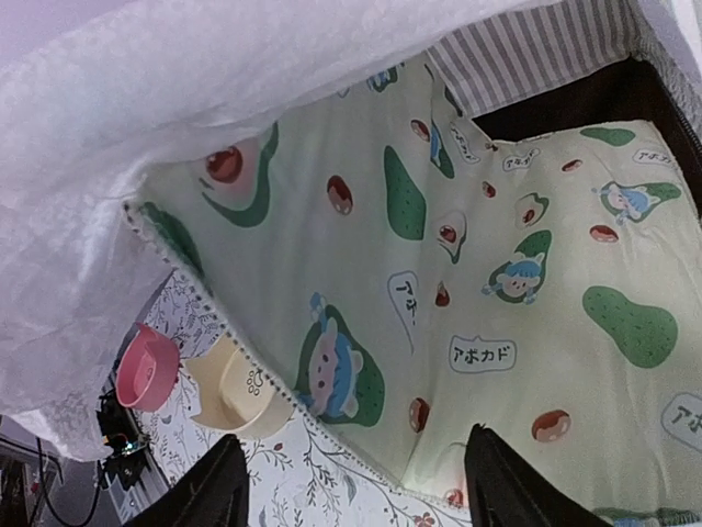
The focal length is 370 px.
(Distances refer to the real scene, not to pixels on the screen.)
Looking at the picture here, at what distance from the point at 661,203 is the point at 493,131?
256mm

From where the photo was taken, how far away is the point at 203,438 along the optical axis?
390 millimetres

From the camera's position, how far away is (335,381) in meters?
0.13

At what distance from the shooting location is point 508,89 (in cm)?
40.7

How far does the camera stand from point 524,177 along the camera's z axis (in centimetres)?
29.2

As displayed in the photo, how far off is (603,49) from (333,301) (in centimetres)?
47.1

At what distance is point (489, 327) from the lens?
0.20 m

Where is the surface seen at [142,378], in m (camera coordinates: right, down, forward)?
(-0.335, 0.185, 0.511)

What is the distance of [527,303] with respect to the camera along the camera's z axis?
0.650ft

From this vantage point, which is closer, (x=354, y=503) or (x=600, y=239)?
(x=600, y=239)

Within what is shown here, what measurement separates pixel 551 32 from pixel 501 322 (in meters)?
0.37

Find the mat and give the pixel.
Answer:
[505,275]

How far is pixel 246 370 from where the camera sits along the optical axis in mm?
396

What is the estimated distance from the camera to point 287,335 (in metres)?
0.12

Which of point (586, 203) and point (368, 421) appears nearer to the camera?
point (368, 421)

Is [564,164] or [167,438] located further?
[167,438]

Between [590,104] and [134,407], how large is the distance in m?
0.72

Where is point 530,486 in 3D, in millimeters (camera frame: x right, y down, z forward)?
(36, 46, 61)
